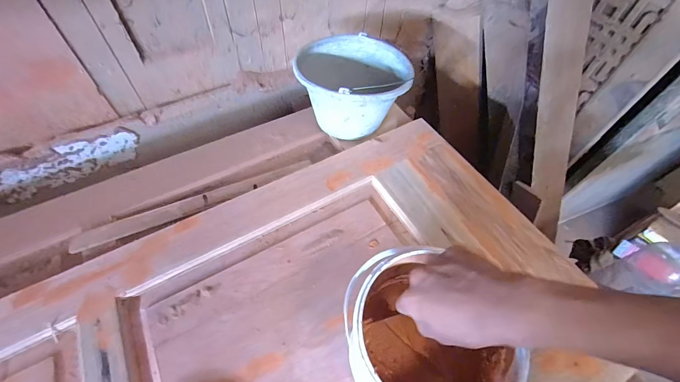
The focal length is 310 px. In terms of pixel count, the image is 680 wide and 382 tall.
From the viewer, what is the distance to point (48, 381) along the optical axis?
0.460m

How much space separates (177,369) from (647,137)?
5.013ft

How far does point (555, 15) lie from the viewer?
72.9 centimetres

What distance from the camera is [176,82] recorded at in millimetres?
839

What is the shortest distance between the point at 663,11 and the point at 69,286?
1386mm

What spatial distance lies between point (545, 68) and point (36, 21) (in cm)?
111.5

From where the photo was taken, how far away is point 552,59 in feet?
2.570

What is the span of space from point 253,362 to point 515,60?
105.2 centimetres

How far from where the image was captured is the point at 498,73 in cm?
102.1

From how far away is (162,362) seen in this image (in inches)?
18.67

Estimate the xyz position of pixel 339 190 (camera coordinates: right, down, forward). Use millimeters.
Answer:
(0, 0, 656)

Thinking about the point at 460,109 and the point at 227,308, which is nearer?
the point at 227,308

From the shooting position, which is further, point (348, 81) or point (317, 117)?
point (348, 81)

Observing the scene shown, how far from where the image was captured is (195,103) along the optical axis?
2.831 ft

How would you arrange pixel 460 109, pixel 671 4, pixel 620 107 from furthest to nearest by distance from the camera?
pixel 460 109
pixel 620 107
pixel 671 4

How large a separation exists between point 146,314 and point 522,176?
1002 millimetres

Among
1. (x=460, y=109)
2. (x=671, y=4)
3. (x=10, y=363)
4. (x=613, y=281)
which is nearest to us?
(x=10, y=363)

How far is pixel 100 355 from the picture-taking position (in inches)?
18.84

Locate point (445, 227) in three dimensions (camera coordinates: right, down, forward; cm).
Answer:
(20.5, 7.1, 60.9)

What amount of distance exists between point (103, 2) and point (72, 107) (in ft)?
0.888

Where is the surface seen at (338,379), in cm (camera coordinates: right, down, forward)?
(-0.2, 28.0, 46.6)

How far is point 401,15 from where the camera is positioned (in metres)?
1.042

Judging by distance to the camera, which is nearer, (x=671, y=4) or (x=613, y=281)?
(x=613, y=281)
